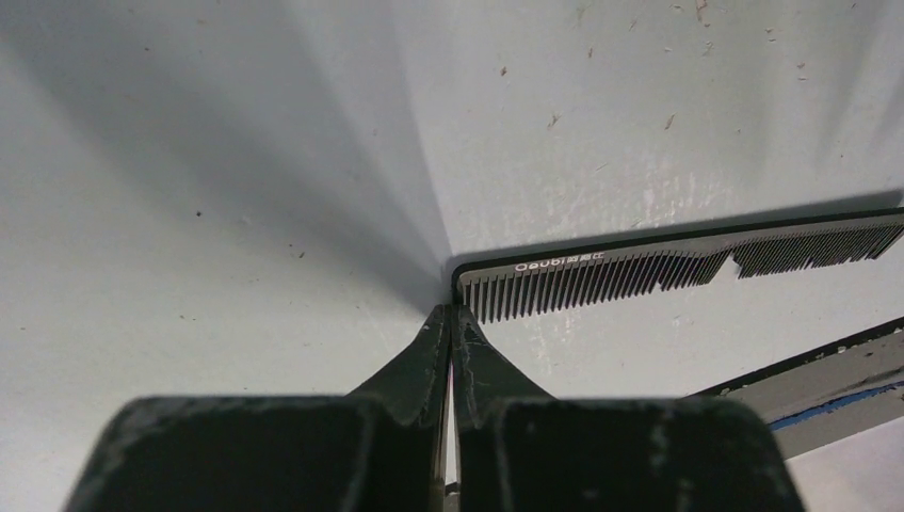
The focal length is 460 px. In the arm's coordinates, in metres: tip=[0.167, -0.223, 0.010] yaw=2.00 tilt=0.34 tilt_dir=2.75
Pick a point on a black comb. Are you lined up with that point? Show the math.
Black comb: at (513, 287)
Going straight down, the gripper lands at: (448, 308)
Offset right in the picture ≈ 0.021 m
Offset up in the picture ≈ 0.006 m
Picture right, in the arm's axes = (cos(yaw), sin(yaw)) = (cos(2.00), sin(2.00)) = (-0.416, 0.909)
Picture up, in the arm's axes = (-sin(yaw), cos(yaw)) = (-0.909, -0.416)
Move = offset right × picture right + offset up × picture up = 0.021 × (-0.416, 0.909) + 0.006 × (-0.909, -0.416) = (-0.014, 0.017) m
New position = tip + move = (0.167, -0.223) + (-0.014, 0.017) = (0.153, -0.206) m
Length of the move = √((-0.014)² + 0.017²) = 0.022 m
Lined up (within 0.02 m)? 0.022 ≥ 0.02, so no
